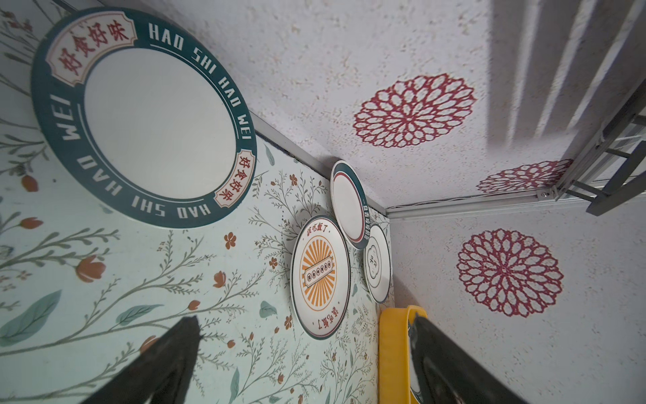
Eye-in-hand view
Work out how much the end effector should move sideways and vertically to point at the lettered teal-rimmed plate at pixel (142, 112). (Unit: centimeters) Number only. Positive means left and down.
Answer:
+14, -6
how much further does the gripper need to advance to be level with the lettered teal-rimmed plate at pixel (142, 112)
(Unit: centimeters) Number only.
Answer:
15
